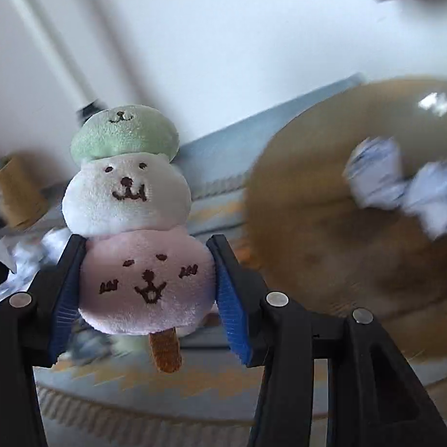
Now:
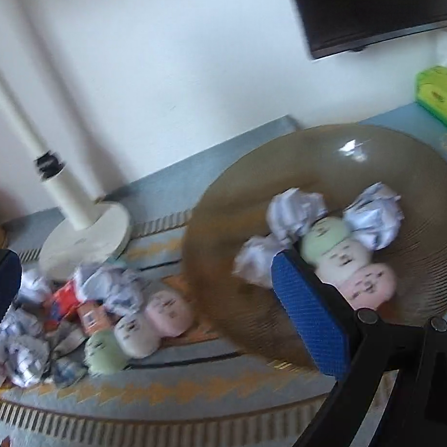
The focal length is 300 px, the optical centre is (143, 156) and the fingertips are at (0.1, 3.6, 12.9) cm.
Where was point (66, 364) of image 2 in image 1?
[87, 339]
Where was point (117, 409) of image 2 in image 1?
[140, 399]
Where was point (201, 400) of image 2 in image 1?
[244, 397]
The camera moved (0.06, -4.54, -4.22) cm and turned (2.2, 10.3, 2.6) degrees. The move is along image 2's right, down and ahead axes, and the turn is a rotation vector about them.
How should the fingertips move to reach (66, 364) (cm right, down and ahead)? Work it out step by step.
In image 1: (87, 339)
Lens distortion: too large to triangulate
Estimated depth ≈ 25.8 cm
Right of the camera ≈ -8.4 cm
Down from the camera ≈ 22.5 cm
Offset = (right, down, depth) - fingertips = (-8.4, 22.5, 25.8) - (0.1, 3.6, 12.9) = (-8.5, 18.9, 12.9) cm
Would closing now pinch that exact spot? no
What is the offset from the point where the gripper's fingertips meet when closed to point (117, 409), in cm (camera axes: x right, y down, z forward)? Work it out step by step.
In image 1: (140, 399)
Lens distortion: too large to triangulate
Estimated depth ≈ 19.8 cm
Right of the camera ≈ -2.4 cm
Down from the camera ≈ 22.9 cm
Offset = (right, down, depth) - fingertips = (-2.4, 22.9, 19.8) - (0.1, 3.6, 12.9) = (-2.5, 19.3, 6.9) cm
Would closing now pinch that exact spot? no
